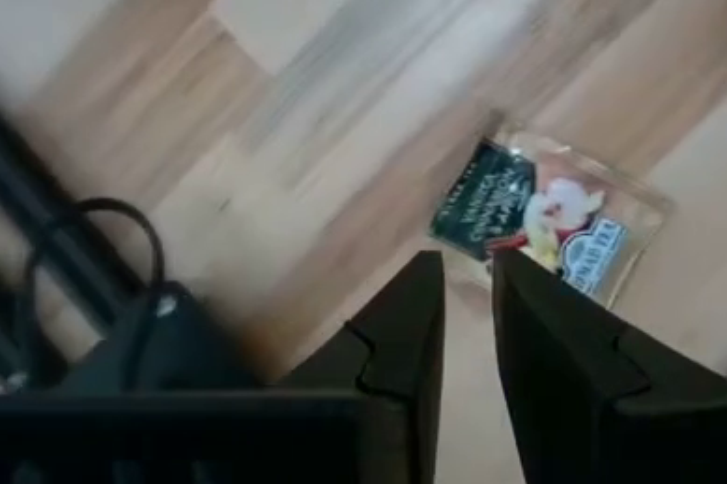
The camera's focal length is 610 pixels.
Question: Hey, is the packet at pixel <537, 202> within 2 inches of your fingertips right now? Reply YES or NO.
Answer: NO

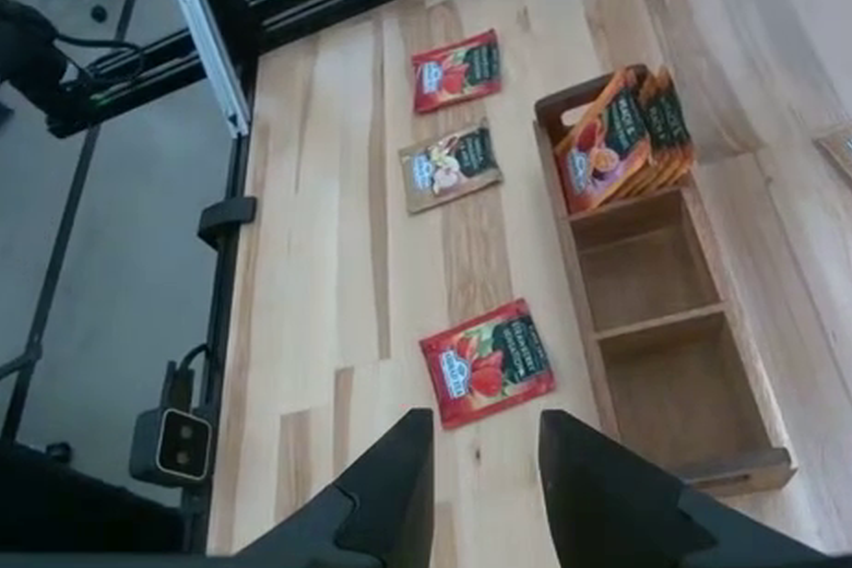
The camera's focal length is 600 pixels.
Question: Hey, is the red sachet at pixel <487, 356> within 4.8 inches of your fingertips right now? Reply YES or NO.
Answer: NO

